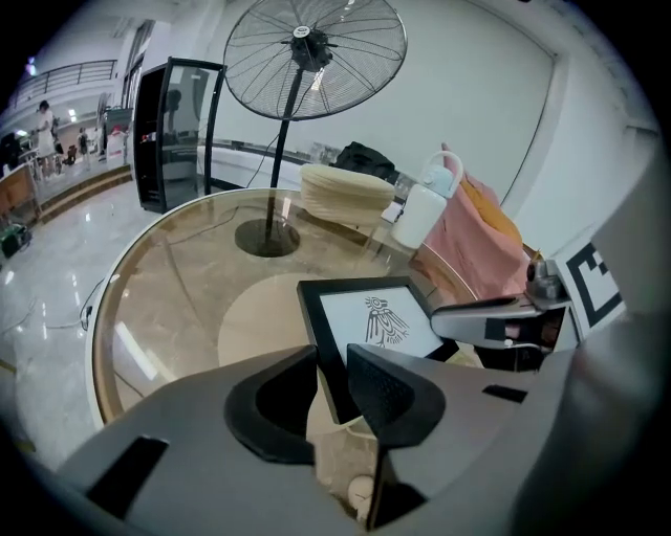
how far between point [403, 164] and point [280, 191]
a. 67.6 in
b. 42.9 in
b
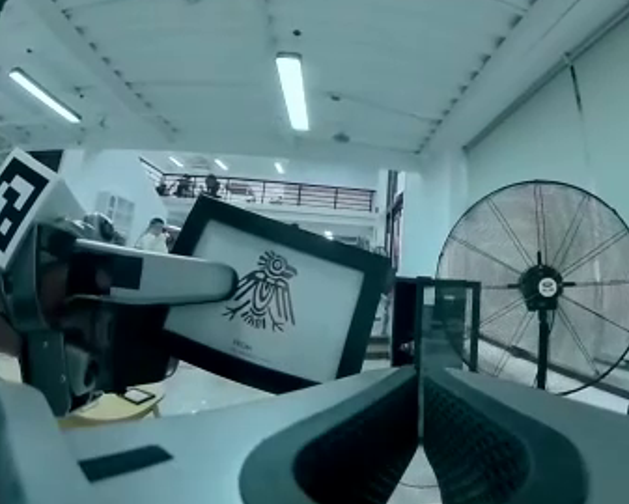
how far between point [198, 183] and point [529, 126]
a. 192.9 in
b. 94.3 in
a
